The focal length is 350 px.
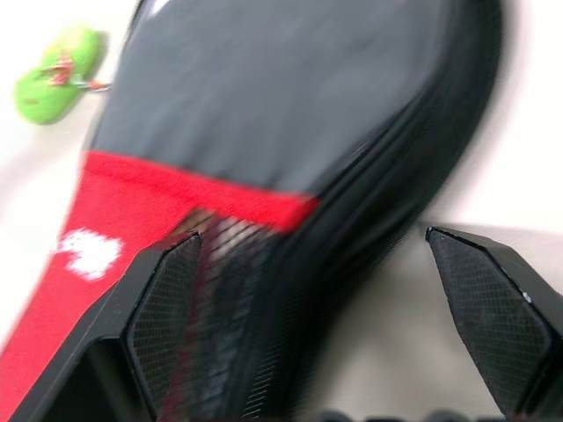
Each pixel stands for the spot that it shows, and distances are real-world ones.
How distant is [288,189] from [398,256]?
0.130 ft

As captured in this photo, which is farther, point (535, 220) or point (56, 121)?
point (56, 121)

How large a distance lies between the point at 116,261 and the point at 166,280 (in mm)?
59

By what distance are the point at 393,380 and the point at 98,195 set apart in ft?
0.40

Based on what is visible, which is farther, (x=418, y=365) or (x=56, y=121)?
(x=56, y=121)

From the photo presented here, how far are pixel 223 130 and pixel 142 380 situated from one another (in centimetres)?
8.5

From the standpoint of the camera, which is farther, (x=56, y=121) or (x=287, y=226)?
(x=56, y=121)

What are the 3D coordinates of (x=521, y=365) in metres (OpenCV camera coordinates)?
(0.046, 0.029, 0.065)

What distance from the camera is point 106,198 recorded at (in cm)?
13.3

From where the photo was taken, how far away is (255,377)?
9.7cm

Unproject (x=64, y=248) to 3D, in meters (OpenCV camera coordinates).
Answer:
(-0.083, 0.014, 0.134)

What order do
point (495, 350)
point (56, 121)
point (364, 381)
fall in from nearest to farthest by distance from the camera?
point (495, 350), point (364, 381), point (56, 121)

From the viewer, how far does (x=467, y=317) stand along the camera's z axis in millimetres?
83

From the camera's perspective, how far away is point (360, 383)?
100mm

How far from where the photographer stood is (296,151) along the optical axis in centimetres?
10.9

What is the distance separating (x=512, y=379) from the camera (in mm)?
67

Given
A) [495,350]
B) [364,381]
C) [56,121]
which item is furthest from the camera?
[56,121]

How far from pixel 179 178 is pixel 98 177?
0.04 meters

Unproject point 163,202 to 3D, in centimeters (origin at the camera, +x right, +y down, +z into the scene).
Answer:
(-4.0, -0.3, 12.1)

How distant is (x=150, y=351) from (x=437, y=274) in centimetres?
8.1

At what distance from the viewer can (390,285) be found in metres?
0.10

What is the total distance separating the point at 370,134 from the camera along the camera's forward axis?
0.10m

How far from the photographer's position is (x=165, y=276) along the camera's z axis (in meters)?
0.07
